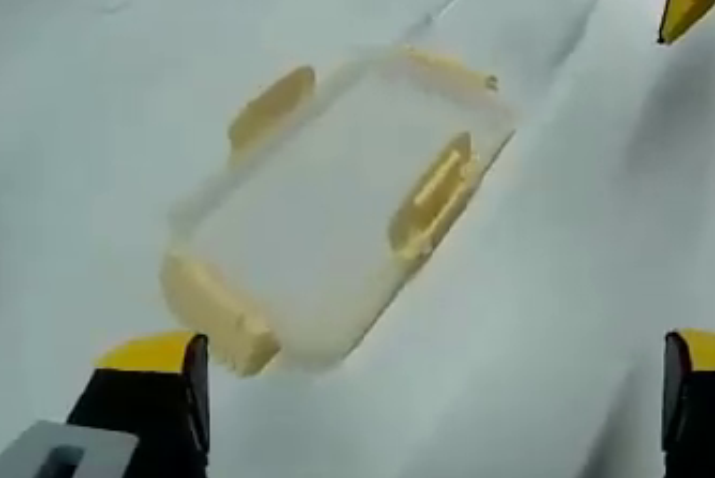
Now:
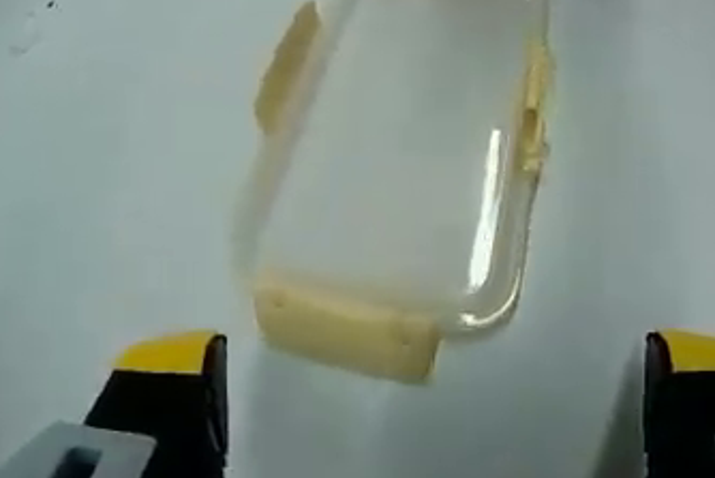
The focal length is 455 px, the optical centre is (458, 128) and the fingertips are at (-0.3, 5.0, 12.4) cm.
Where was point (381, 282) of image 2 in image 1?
[263, 295]
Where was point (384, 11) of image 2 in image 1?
[377, 96]
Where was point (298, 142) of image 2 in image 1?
[254, 171]
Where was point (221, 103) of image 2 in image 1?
[218, 119]
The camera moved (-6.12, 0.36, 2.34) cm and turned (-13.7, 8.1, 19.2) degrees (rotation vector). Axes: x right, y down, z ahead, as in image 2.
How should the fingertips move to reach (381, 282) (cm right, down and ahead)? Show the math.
Match in image 1: (263, 295)
Lens distortion: too large to triangulate
Depth ~ 15.4 cm
Right of the camera ~ -2.7 cm
Down from the camera ~ 5.5 cm
Offset = (right, down, depth) - fingertips = (-2.7, 5.5, 15.4) - (-0.3, 5.0, 12.4) = (-2.4, 0.5, 3.0) cm
Between the fingers? no
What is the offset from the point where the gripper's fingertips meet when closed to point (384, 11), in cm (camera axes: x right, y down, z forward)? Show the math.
Match in image 1: (377, 96)
Lens distortion: small
Corrected for the turn = (377, 96) rotated by (13.7, -8.1, -19.2) degrees = (279, 24)
Shift in x = 279 - 384 = -105 px
Pixels from centre = 279 - 458 = -179 px
Depth = (focal length * move right - pixels from centre * move ahead) / shift = (455 * (-6.12) - (-179) * 2.34) / (-105) = (-2784.6 - (-418.86)) / (-105) = -2365.74 / (-105) = 22.5 cm
Right of the camera ~ -3.8 cm
Down from the camera ~ -5.9 cm
Offset = (right, down, depth) - fingertips = (-3.8, -5.9, 22.5) - (-0.3, 5.0, 12.4) = (-3.5, -10.9, 10.1) cm
Between the fingers? no
